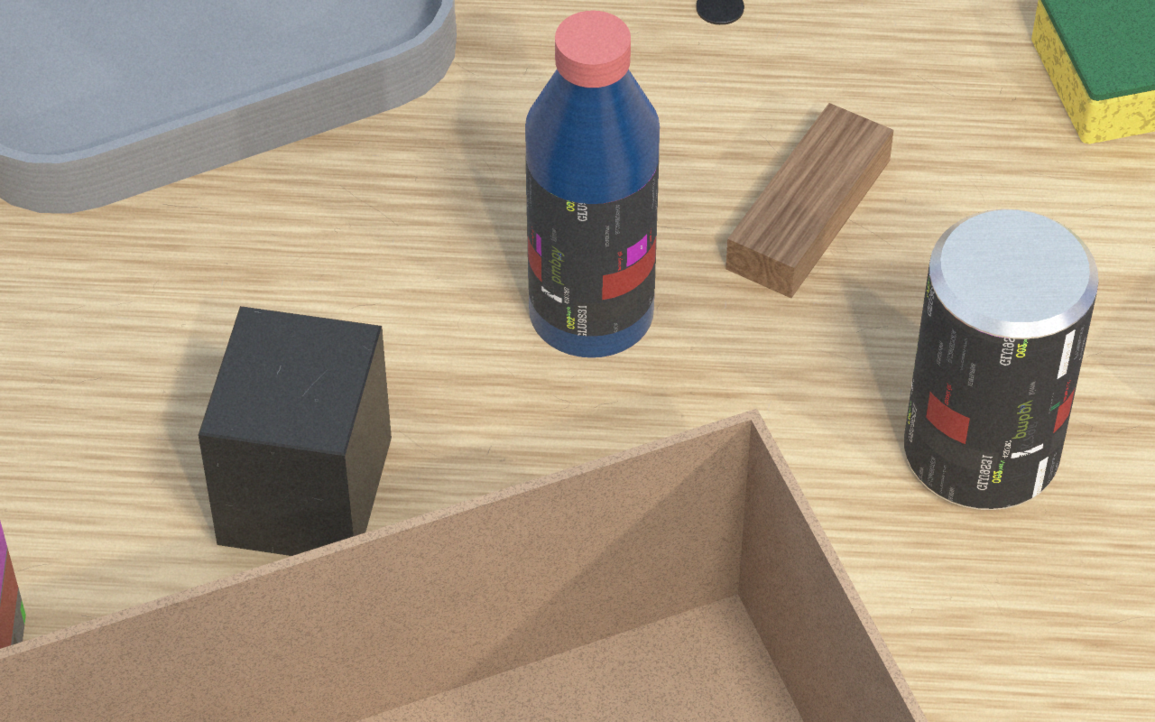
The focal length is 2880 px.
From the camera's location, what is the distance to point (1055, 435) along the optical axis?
46.23 inches

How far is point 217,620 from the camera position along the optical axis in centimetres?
104.9

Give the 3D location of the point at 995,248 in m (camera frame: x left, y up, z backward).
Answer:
(-0.164, 0.044, -1.132)

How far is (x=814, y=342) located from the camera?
1.26m

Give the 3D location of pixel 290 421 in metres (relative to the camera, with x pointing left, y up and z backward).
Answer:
(0.113, -0.024, -1.135)

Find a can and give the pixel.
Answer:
(998, 357)

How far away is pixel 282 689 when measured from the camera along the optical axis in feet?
3.60

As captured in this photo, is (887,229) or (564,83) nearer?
(564,83)

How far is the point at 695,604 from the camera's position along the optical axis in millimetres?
1167

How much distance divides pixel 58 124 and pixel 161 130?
70mm

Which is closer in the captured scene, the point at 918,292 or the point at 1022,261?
the point at 1022,261

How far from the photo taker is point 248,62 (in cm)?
136.1

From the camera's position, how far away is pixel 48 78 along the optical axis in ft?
4.44

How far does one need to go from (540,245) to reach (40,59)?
0.30 m

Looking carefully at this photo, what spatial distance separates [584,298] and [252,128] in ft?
0.64

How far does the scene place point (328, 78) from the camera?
4.305ft

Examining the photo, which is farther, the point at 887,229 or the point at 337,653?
the point at 887,229

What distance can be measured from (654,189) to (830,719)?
9.35 inches
